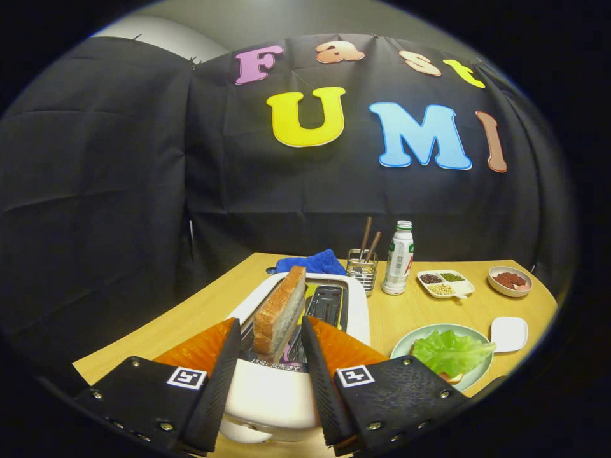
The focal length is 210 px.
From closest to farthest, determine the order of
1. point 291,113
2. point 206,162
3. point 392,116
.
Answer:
point 392,116 < point 291,113 < point 206,162

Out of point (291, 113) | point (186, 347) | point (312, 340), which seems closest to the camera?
point (186, 347)

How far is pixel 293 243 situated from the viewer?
81.7 cm

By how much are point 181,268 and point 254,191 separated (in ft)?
1.953

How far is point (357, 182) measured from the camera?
710mm

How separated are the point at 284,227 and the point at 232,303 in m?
0.432

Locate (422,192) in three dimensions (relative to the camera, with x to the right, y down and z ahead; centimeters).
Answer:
(41.8, -14.9, 64.3)

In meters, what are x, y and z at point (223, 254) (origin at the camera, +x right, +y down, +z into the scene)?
(-0.390, 0.140, 0.930)

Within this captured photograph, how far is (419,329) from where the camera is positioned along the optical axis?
29.5cm

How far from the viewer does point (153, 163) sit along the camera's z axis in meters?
0.721

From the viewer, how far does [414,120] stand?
0.593m

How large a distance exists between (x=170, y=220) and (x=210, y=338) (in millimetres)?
964

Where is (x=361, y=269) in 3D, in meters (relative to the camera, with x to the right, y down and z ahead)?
(0.145, 0.116, 0.513)

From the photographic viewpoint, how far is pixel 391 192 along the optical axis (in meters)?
0.679

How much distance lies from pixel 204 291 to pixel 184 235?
0.585 m

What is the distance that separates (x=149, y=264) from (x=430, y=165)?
48.19 inches

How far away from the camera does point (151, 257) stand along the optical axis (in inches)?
28.87

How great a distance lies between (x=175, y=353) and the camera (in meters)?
0.070

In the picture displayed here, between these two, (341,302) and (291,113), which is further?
(291,113)

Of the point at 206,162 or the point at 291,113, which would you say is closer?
the point at 291,113

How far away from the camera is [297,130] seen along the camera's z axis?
28.69 inches

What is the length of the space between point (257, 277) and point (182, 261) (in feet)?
1.919

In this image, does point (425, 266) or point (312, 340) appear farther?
point (425, 266)
